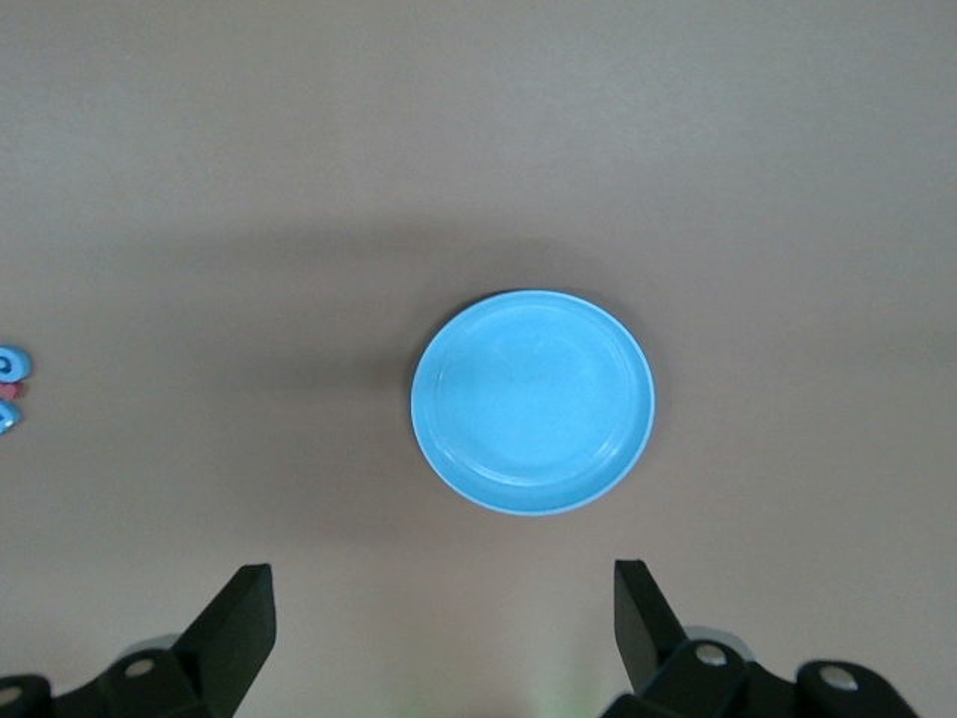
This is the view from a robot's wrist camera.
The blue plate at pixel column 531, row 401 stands 1.9cm high.
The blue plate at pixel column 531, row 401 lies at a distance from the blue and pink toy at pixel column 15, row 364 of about 44.2cm.
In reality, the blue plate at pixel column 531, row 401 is 19.6cm wide.
